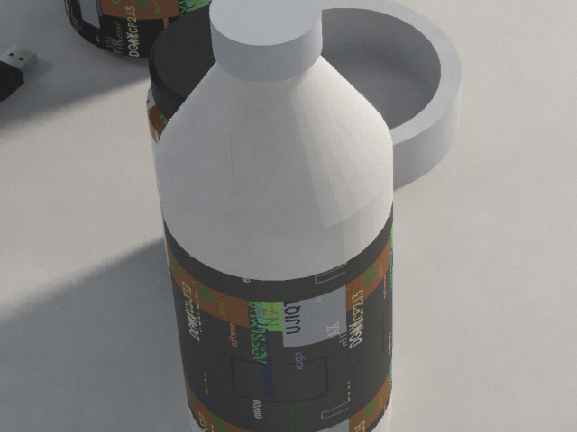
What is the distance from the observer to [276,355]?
0.519m

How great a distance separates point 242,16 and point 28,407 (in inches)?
7.69

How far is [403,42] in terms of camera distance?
2.310 feet

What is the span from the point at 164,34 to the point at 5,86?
0.150 meters

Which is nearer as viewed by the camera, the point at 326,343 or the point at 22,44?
the point at 326,343

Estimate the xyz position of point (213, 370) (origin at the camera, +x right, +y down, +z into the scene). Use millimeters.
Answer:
(-23, 48, 537)

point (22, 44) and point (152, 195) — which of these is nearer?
point (152, 195)

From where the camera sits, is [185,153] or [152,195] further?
[152,195]

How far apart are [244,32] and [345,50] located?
262 mm

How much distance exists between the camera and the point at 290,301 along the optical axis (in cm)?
50.2

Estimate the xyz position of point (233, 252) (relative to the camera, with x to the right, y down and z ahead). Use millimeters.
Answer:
(-16, 10, 490)

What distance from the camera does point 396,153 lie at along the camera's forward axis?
65.1 centimetres

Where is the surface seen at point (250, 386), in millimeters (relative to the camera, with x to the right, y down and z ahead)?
(-12, 52, 533)

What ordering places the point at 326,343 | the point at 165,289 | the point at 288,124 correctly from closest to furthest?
the point at 288,124
the point at 326,343
the point at 165,289

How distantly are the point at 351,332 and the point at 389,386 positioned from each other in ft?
0.176

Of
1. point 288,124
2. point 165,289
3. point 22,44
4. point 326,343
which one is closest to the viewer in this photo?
point 288,124

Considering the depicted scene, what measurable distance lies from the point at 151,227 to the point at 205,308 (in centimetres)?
14.5

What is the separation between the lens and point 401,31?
2.299 ft

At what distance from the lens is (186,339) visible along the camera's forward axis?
0.543 meters

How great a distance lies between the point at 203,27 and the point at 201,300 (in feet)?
0.349

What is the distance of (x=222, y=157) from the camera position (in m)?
0.480

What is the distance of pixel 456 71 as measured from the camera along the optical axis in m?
0.674

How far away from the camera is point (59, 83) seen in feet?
2.344
